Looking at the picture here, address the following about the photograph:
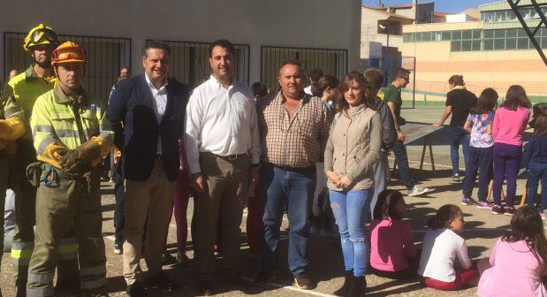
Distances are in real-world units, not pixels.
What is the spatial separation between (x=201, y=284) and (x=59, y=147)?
175 centimetres

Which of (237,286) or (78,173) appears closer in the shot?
(78,173)

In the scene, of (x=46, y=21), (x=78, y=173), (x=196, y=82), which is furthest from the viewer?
(x=196, y=82)

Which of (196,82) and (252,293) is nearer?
(252,293)

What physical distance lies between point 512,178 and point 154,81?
5.81m

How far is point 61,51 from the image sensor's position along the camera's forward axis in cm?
483

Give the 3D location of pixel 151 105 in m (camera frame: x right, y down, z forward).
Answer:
(-0.97, -0.34, 5.42)

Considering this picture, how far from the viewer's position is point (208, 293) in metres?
5.67

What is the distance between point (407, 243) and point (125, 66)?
9.41 metres

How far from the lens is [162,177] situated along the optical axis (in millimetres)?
5482

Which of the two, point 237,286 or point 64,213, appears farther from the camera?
point 237,286

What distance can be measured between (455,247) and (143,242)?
9.35 feet

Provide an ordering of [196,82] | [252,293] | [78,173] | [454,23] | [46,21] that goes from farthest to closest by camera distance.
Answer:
[454,23] > [196,82] > [46,21] > [252,293] > [78,173]

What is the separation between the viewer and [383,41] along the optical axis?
244 feet

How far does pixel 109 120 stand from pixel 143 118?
0.28 m

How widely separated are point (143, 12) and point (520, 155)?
28.0ft

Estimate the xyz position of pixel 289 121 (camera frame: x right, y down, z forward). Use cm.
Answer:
(13, -23, 584)

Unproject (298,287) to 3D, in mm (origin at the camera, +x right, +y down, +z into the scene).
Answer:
(216, 1216, 6001)

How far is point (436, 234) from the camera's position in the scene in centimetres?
620

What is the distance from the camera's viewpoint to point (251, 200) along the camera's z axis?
6.79 meters

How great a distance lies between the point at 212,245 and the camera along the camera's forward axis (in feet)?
19.0

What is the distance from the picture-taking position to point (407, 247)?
6.46m

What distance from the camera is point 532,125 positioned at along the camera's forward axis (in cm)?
982
